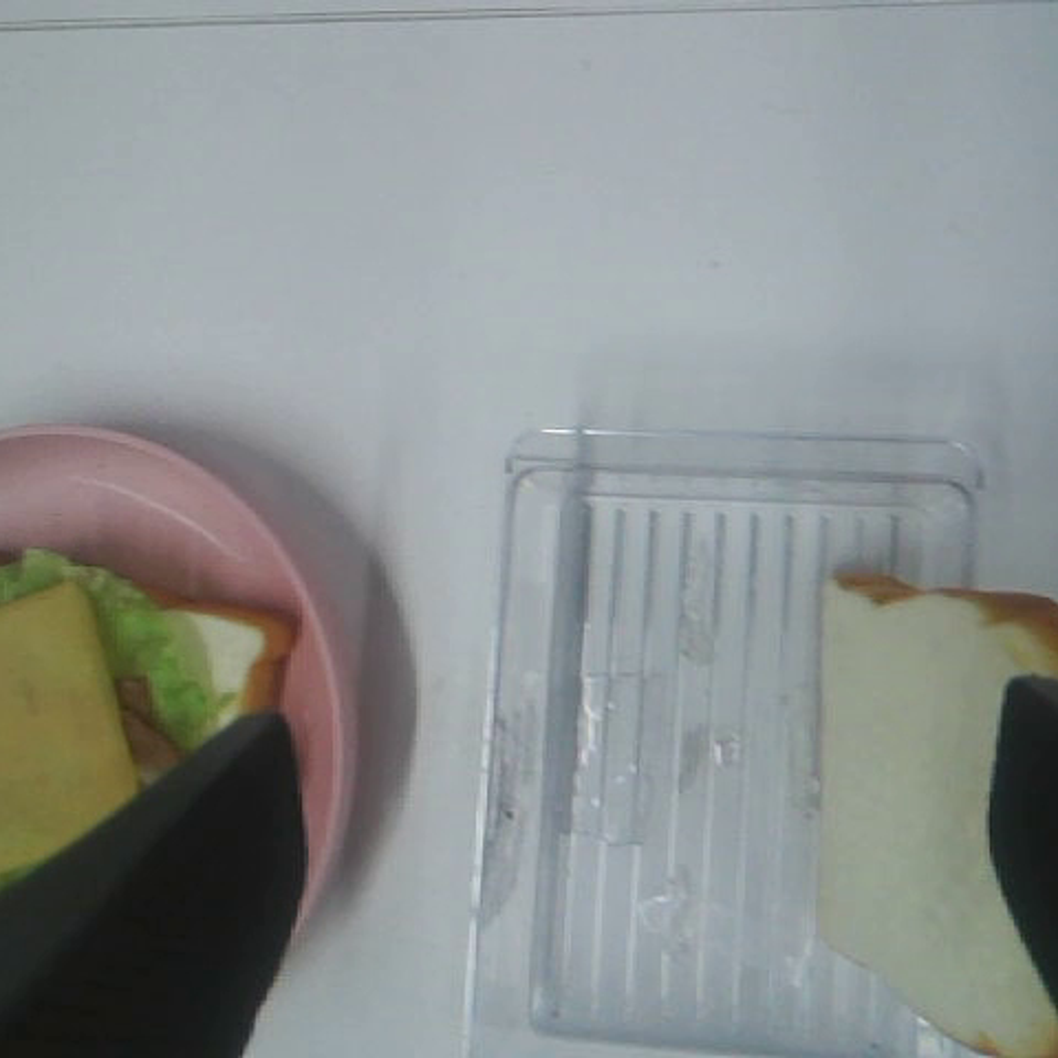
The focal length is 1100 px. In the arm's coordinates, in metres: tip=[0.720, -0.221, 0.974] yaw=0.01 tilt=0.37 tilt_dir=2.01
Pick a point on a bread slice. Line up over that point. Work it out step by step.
Bread slice: pixel (918, 662)
Where the gripper would land: (725, 566)
Gap right in the picture ≈ 0.051 m
Gap up in the picture ≈ -0.016 m
Picture right, in the arm's axes = (cos(yaw), sin(yaw)) = (cos(0.01), sin(0.01)) = (1.000, 0.010)
Picture up, in the arm's axes = (-sin(yaw), cos(yaw)) = (-0.010, 1.000)
Move = gap right * picture right + gap up * picture up = 0.051 * (1.000, 0.010) + (-0.016) * (-0.010, 1.000) = (0.051, -0.015) m
Target = tip + move = (0.720, -0.221) + (0.051, -0.015) = (0.771, -0.236) m
Distance to move = sqrt(0.051^2 + (-0.015)^2) = 0.053 m
Lined up to begin with (within 0.02 m)? 0.053 >= 0.02, so no
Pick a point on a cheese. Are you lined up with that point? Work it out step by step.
Cheese: pixel (25, 761)
Where the gripper would land: (725, 566)
Gap right in the picture ≈ -0.214 m
Gap up in the picture ≈ -0.060 m
Picture right, in the arm's axes = (cos(yaw), sin(yaw)) = (cos(0.01), sin(0.01)) = (1.000, 0.010)
Picture up, in the arm's axes = (-sin(yaw), cos(yaw)) = (-0.010, 1.000)
Move = gap right * picture right + gap up * picture up = -0.214 * (1.000, 0.010) + (-0.060) * (-0.010, 1.000) = (-0.213, -0.062) m
Target = tip + move = (0.720, -0.221) + (-0.213, -0.062) = (0.507, -0.283) m
Distance to move = sqrt((-0.213)^2 + (-0.062)^2) = 0.222 m
Lined up (within 0.02 m)? 0.222 >= 0.02, so no
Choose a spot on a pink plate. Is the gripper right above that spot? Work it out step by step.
Pink plate: pixel (104, 497)
Where the gripper would land: (725, 566)
Gap right in the picture ≈ -0.208 m
Gap up in the picture ≈ 0.021 m
Picture right, in the arm's axes = (cos(yaw), sin(yaw)) = (cos(0.01), sin(0.01)) = (1.000, 0.010)
Picture up, in the arm's axes = (-sin(yaw), cos(yaw)) = (-0.010, 1.000)
Move = gap right * picture right + gap up * picture up = -0.208 * (1.000, 0.010) + 0.021 * (-0.010, 1.000) = (-0.208, 0.019) m
Target = tip + move = (0.720, -0.221) + (-0.208, 0.019) = (0.512, -0.202) m
Distance to move = sqrt((-0.208)^2 + 0.019^2) = 0.209 m
Lined up (within 0.02 m)? 0.209 >= 0.02, so no
